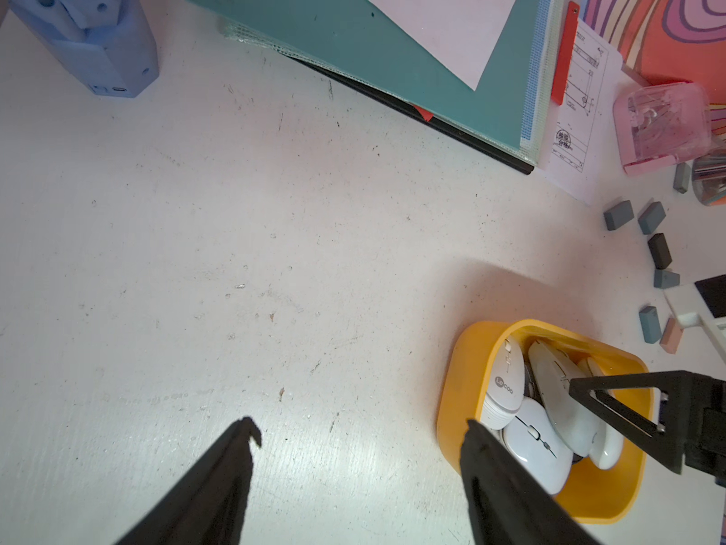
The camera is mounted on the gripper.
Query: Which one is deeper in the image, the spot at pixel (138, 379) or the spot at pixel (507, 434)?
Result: the spot at pixel (507, 434)
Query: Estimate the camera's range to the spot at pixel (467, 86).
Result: about 281 millimeters
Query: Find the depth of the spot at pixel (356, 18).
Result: about 248 millimeters
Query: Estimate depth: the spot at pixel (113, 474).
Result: about 217 millimeters
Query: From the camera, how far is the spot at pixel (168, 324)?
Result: about 228 millimeters
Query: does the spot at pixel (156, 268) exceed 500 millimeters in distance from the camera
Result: nope
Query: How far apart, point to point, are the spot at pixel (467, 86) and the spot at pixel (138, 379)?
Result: about 357 millimeters
